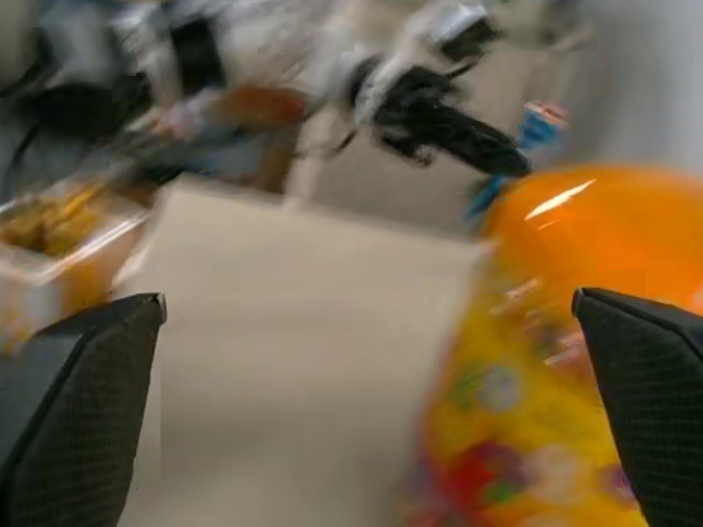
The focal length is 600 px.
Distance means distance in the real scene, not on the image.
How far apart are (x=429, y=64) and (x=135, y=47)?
7.60 inches

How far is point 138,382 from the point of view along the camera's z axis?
0.089 meters

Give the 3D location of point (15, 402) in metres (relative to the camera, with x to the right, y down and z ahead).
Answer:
(-0.037, 0.015, 0.064)

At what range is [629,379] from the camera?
0.088m

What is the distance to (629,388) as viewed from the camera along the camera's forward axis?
88 millimetres

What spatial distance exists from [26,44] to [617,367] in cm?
34.7

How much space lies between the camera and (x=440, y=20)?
411 millimetres

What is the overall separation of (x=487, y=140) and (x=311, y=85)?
0.131 meters

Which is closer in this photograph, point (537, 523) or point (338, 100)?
point (537, 523)

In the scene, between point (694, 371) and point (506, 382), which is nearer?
point (694, 371)

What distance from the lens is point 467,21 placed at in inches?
15.90

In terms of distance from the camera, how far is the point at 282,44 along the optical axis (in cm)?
40.6

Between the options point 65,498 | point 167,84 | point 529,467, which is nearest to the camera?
point 65,498

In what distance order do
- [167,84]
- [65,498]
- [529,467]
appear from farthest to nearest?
[167,84] > [529,467] > [65,498]

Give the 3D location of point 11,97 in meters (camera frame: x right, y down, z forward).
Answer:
(-0.195, -0.095, 0.339)

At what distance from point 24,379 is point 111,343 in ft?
0.045

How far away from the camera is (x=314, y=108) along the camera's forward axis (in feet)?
1.452

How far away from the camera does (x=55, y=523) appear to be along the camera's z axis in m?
0.063

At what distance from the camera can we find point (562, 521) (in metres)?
0.221

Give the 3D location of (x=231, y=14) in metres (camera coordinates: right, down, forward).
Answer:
(-0.079, -0.163, 0.390)

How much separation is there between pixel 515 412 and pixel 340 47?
296 mm

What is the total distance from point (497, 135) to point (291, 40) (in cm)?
15.4
